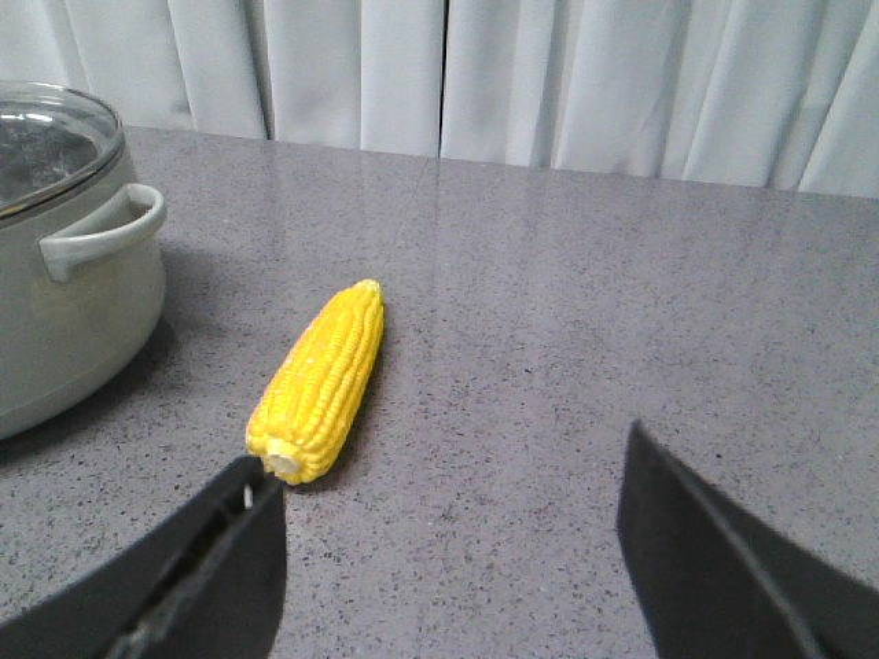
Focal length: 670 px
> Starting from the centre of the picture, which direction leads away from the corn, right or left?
right
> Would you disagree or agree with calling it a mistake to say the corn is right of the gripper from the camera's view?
agree
